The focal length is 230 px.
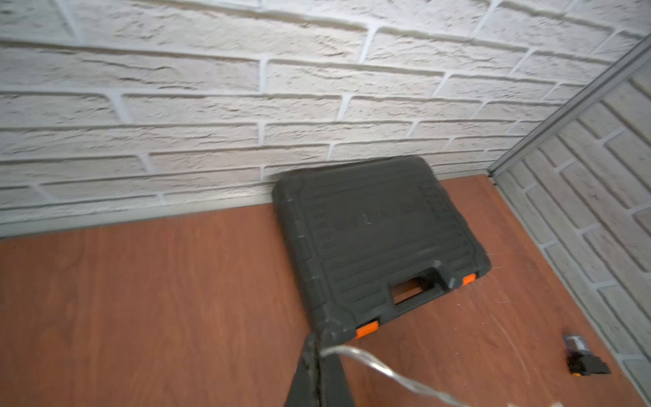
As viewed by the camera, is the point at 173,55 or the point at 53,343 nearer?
the point at 173,55

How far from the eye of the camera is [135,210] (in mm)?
407

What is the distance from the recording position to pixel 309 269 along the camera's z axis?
13.74 inches

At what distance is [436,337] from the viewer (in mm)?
422

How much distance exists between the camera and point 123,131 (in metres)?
0.300

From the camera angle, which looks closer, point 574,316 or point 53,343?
point 53,343

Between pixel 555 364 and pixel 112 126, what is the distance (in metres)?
0.844

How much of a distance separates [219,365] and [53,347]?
21.2cm

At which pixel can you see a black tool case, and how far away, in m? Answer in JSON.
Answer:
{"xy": [373, 232], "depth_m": 0.405}

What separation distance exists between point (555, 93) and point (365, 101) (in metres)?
0.445

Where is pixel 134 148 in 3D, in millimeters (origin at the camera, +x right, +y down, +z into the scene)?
(-265, -83, 325)

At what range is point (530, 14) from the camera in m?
0.318

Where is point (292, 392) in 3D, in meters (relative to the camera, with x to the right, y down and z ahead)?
(-0.008, 0.048, 0.065)

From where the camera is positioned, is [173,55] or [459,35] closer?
[173,55]

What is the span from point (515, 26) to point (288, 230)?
43.9 centimetres

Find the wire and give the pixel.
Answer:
[373,367]

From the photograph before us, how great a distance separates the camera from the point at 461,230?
1.489 feet

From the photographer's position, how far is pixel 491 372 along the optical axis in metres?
0.417

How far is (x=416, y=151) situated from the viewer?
20.84 inches
